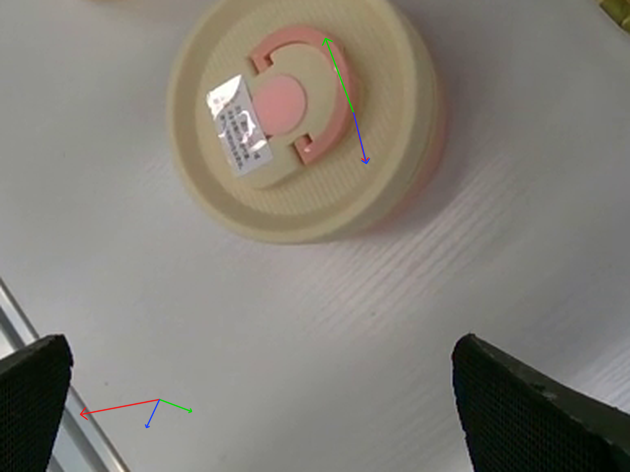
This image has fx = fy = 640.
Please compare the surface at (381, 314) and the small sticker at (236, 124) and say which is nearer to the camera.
the small sticker at (236, 124)

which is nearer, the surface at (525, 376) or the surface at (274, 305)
the surface at (525, 376)

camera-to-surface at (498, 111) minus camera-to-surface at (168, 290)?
-62 mm

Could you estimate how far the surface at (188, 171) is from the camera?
283 mm

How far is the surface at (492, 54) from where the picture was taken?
302 mm

